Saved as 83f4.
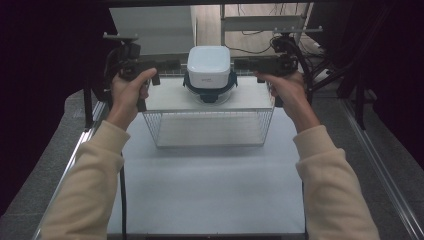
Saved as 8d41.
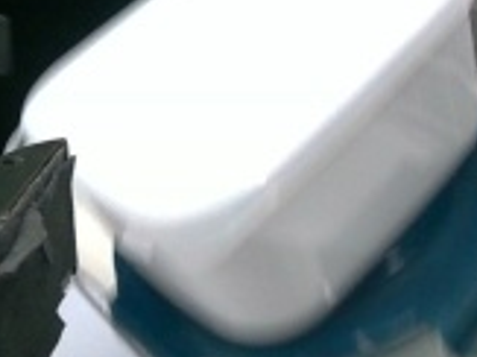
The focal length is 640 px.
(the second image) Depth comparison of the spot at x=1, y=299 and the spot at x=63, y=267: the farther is the spot at x=63, y=267.
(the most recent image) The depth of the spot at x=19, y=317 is 8 centimetres.
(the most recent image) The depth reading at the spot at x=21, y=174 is 9 centimetres.
